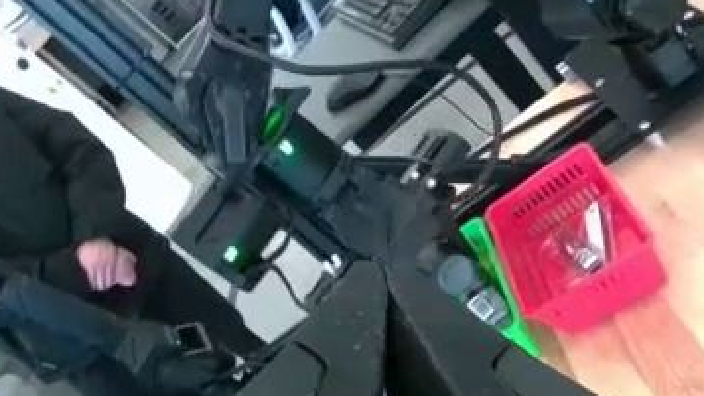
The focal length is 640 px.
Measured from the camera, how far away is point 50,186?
124.0cm

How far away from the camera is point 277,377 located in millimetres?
67

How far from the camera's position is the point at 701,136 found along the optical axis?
577 mm

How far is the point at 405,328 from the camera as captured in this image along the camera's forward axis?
0.085m

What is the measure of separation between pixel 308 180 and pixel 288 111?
52mm

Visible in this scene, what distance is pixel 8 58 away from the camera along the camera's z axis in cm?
364.3

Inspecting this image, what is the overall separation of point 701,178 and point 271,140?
1.191ft

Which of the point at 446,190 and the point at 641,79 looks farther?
the point at 641,79

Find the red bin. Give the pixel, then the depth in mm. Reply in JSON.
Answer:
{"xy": [578, 247], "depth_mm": 575}

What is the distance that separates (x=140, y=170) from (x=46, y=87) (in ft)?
2.502

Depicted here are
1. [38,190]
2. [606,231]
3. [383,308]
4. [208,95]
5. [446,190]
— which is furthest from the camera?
[38,190]

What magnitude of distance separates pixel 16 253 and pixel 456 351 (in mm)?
1253

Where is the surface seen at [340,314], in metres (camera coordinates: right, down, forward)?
(-0.002, 0.015, 0.083)

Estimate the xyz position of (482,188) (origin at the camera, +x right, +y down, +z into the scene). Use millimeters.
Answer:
(133, -11, 668)

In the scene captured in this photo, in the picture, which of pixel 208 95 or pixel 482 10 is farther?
pixel 482 10

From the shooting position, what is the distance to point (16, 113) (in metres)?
1.272

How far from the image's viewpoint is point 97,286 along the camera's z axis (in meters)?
1.185

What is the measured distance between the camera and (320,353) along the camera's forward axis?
0.072 metres
